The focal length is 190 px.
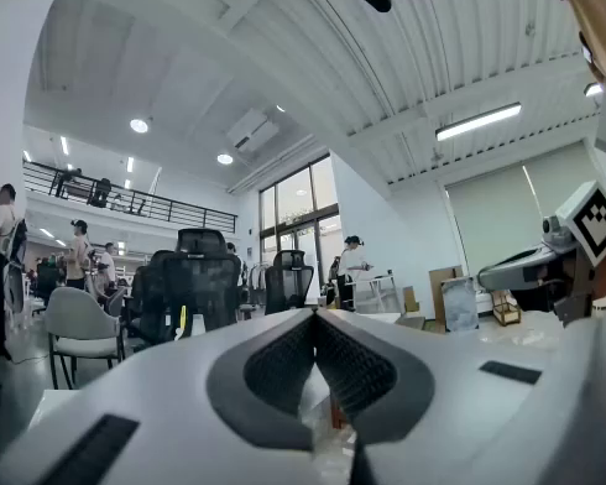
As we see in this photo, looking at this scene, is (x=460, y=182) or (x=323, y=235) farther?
(x=323, y=235)

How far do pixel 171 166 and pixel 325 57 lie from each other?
5.630 metres

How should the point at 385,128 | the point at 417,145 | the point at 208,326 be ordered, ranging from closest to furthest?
1. the point at 208,326
2. the point at 385,128
3. the point at 417,145

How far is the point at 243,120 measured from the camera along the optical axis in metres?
4.099

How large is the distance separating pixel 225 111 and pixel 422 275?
607.3 centimetres

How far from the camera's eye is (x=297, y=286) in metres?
1.687

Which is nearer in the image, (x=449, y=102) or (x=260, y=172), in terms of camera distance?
(x=449, y=102)

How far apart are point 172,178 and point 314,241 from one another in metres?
4.736

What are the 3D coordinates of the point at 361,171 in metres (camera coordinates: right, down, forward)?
(0.879, -1.053, 2.579)

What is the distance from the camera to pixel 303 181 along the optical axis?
5.254 meters

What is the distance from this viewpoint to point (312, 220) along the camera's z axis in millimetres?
4916

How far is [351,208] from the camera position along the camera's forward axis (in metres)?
4.034

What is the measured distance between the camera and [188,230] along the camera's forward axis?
1048 millimetres

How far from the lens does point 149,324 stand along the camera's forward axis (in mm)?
1281

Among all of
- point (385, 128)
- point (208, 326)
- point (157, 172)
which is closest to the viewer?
point (208, 326)

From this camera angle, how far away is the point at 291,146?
4611mm

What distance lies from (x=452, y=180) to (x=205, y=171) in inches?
267.82

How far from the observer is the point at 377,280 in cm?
269.7

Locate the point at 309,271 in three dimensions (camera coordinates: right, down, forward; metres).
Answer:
(0.063, 0.274, 1.752)

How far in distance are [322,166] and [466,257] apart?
4.054m

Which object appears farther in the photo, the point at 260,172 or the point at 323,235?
the point at 260,172

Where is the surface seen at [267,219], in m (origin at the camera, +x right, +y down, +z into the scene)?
(-1.149, -0.734, 5.990)

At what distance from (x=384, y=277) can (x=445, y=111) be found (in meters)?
2.479
